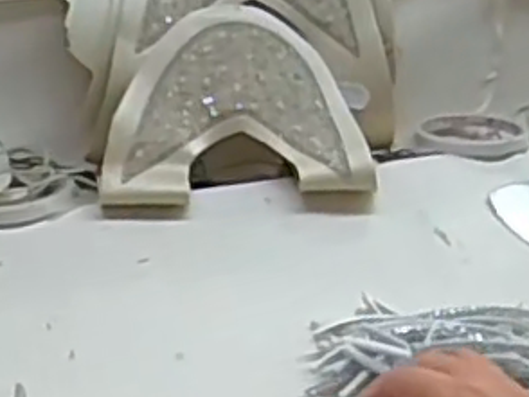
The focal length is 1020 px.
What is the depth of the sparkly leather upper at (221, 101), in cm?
70.8
